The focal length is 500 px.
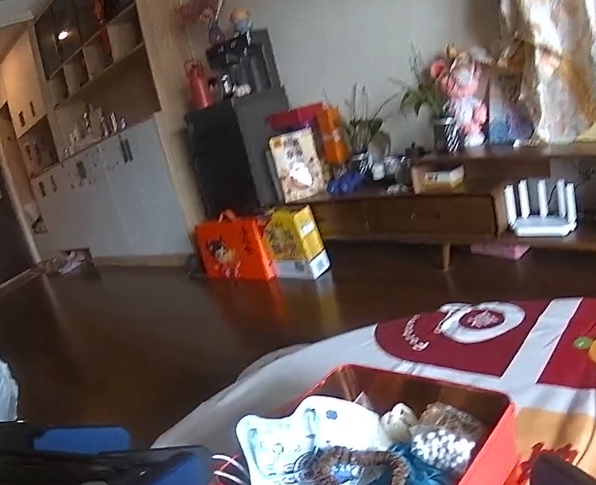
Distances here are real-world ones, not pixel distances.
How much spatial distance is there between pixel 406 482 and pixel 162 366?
178.4 cm

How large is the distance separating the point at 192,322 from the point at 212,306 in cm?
13.8

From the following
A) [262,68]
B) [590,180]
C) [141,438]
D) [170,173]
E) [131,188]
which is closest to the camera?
[141,438]

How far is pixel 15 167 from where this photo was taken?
4.72m

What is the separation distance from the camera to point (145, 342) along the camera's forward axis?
2243 millimetres

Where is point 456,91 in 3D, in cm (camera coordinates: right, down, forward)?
(61.8, -63.7, 193.6)

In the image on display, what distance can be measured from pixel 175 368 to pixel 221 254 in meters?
0.88

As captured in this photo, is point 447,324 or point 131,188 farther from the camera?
point 131,188

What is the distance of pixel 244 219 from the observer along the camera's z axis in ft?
8.13

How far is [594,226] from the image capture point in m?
1.66

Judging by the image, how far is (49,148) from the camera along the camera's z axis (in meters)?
4.30

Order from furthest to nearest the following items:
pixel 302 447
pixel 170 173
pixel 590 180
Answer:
pixel 170 173, pixel 590 180, pixel 302 447

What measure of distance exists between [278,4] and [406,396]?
2451mm

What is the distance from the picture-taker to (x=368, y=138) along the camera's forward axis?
93.95 inches

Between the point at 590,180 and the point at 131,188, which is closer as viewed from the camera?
the point at 590,180

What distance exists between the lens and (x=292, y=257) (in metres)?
2.37

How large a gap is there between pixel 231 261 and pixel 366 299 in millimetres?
909

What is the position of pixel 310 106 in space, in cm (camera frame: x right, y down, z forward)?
(4.8, -68.2, 246.7)

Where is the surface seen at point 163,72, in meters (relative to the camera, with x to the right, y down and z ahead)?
(-0.810, -1.027, 2.825)

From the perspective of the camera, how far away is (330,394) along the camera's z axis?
464 mm

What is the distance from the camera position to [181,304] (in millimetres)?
2552

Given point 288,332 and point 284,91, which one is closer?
point 288,332

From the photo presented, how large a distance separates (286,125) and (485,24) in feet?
3.56
